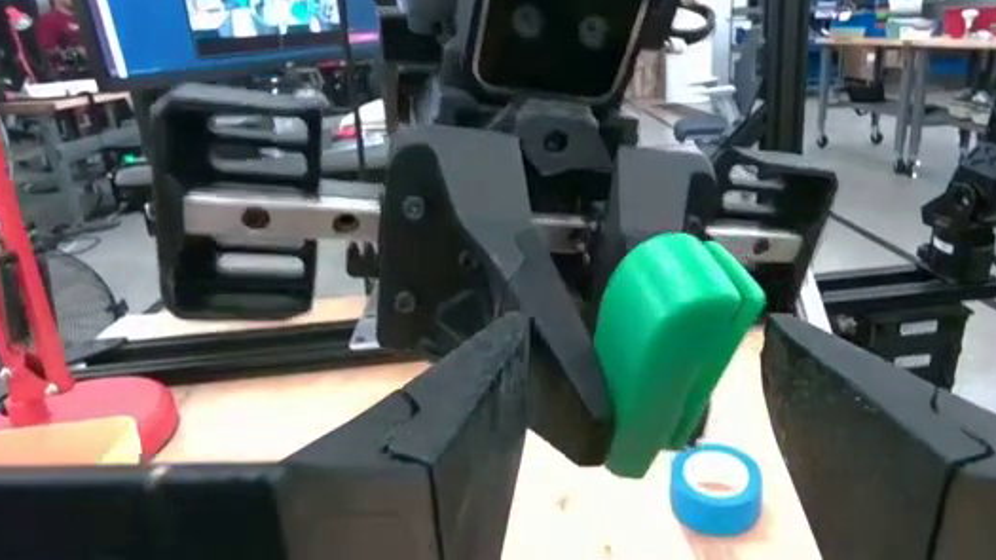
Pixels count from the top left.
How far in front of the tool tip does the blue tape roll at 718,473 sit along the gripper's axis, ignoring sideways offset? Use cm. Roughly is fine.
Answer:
about 23 cm
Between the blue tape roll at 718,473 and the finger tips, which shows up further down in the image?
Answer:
the blue tape roll at 718,473
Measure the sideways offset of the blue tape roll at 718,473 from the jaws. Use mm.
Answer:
right 77 mm
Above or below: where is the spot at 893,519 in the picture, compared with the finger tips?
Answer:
below
